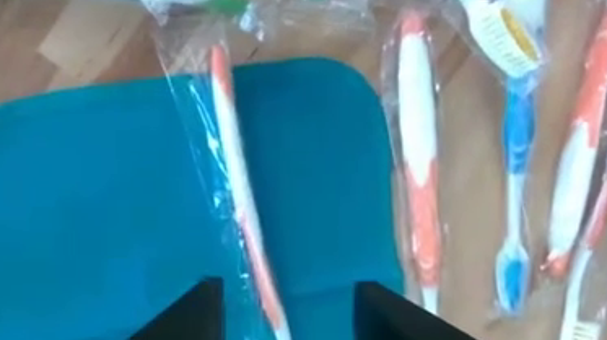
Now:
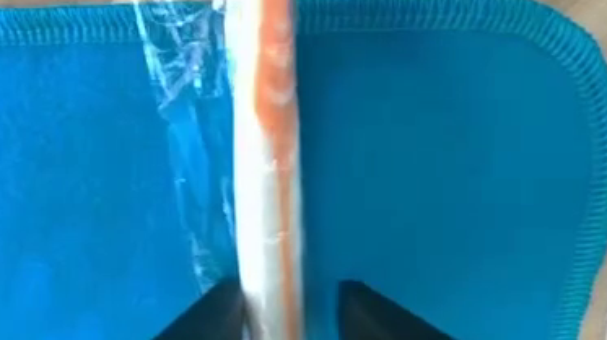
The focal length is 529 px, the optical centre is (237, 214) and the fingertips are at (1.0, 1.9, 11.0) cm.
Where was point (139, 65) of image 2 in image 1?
[171, 103]
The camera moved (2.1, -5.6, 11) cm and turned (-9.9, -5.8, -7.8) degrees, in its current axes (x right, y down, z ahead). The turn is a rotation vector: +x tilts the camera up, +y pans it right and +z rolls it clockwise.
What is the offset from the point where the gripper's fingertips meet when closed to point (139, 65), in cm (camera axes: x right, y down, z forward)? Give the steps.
Match in image 1: (171, 103)
Lens distortion: small
Without the rotation = (171, 103) rotated by (9.9, 5.8, 7.8) degrees = (246, -1)
Shift in x = 246 − 139 = 107 px
Pixels from centre = 246 − 237 = 9 px
Depth = (focal length × move right − pixels from centre × move ahead) ÷ shift = (529 × 2.1 − 9 × 11) ÷ 107 = (1110.9 − 99) ÷ 107 = 1011.9 ÷ 107 = 9.5 cm
Right of the camera = (x − centre x) × depth ÷ focal length = (139 − 237) × 9.5 ÷ 529 = -1.8 cm
Down from the camera = (y − centre y) × depth ÷ focal length = (65 − 214) × 9.5 ÷ 529 = -2.7 cm
Offset = (right, down, depth) − fingertips = (-1.8, -2.7, 9.5) − (1.0, 1.9, 11.0) = (-2.8, -4.6, -1.5) cm
Between the fingers? no
